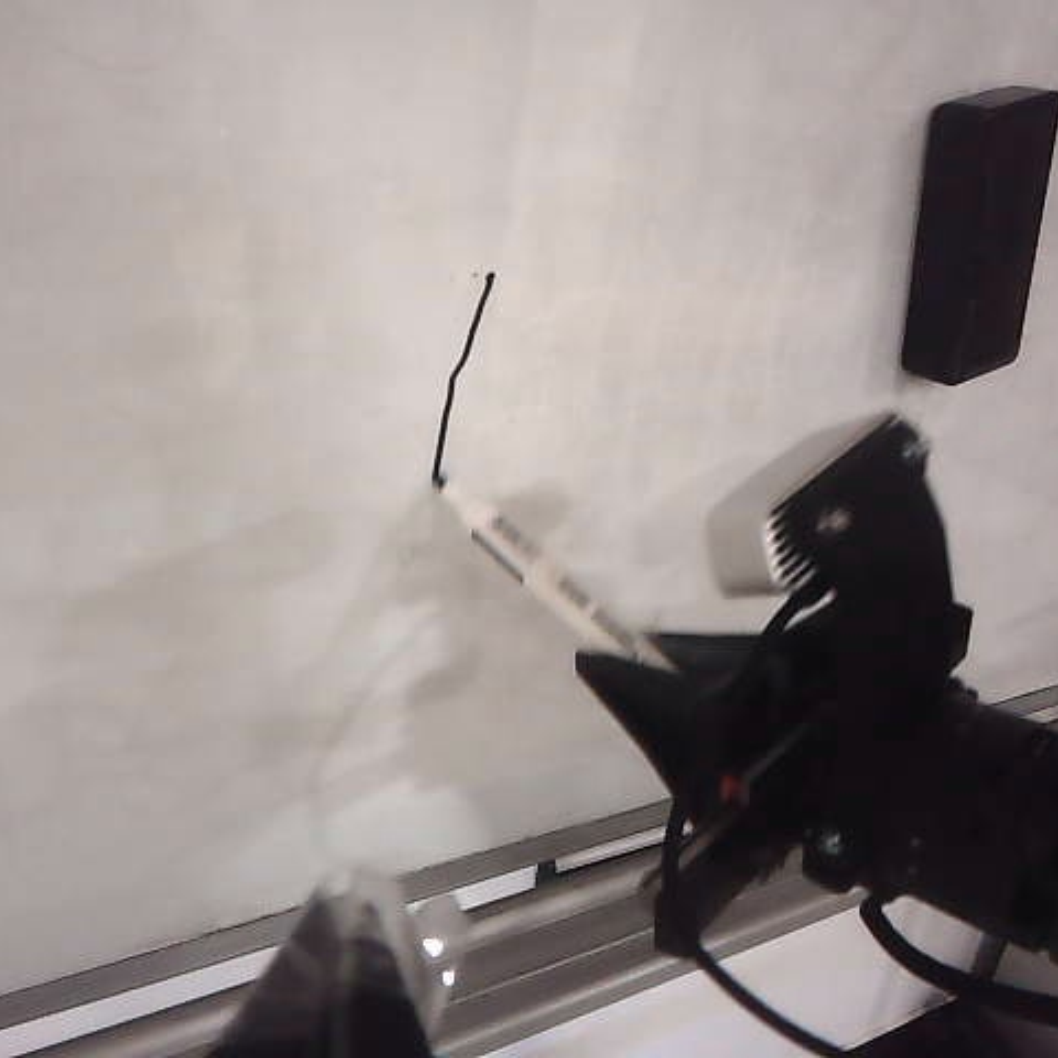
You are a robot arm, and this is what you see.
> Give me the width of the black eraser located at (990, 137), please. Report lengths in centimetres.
It measures about 5.6 centimetres.
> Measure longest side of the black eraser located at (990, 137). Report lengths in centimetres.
About 12.5 centimetres.
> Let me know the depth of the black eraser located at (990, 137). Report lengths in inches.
Its depth is about 16.3 inches.
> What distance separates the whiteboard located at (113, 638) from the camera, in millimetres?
Estimated at 362 millimetres.
